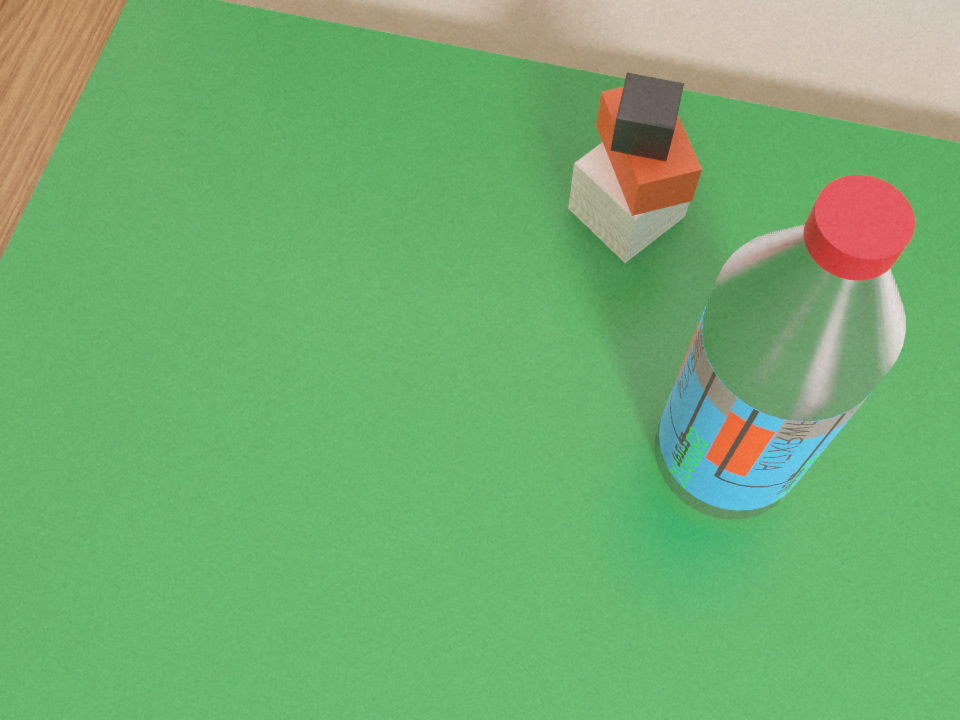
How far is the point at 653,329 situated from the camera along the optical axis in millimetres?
547

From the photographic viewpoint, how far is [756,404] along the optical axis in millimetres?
393

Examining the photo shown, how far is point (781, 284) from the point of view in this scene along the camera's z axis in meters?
0.36

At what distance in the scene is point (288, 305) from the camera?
1.813ft

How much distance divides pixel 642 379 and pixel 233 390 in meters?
0.20

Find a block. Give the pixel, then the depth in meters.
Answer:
(647, 116), 0.484 meters

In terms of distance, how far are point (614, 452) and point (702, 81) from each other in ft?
0.97

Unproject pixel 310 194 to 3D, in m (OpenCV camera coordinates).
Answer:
(-0.089, -0.087, 0.580)

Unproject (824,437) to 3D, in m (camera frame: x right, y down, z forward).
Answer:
(0.131, 0.029, 0.417)

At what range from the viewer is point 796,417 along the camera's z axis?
0.39m

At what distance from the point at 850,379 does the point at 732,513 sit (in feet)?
0.46

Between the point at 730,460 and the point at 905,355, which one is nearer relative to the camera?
the point at 730,460

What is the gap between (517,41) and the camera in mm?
708

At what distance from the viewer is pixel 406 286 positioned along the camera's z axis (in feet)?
1.83

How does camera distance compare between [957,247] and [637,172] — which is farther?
[957,247]

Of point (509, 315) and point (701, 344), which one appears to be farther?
point (509, 315)

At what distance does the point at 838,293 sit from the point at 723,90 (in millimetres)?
387

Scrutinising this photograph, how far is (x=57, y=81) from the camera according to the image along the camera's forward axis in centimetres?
175.1
